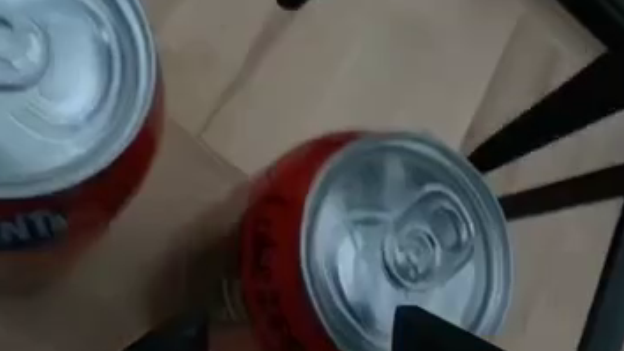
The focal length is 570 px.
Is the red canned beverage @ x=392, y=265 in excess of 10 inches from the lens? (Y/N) N
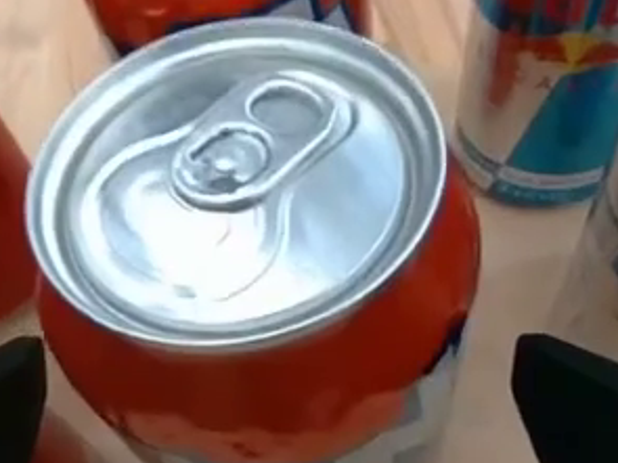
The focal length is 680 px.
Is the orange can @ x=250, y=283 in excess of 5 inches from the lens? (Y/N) N
